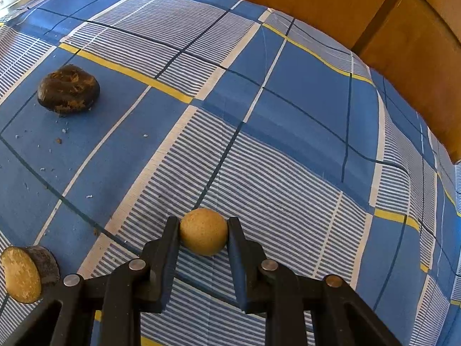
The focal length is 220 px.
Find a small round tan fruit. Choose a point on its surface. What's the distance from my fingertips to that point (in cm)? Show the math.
Where the fingertips would meet: at (204, 224), depth: about 12.9 cm
Small round tan fruit: at (204, 231), depth: about 10.6 cm
Ahead = object depth - fingertip depth = 10.6 - 12.9 = -2.3 cm
Right of the fingertips: about 0.0 cm
Down from the fingertips: about -0.3 cm
Straight-line distance = sqrt(ahead^2 + right^2 + down^2) = sqrt((-2.3)^2 + 0.0^2 + (-0.3)^2) = 2.3 cm
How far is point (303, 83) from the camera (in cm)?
18.6
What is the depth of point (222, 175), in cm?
14.0
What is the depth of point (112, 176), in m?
0.129
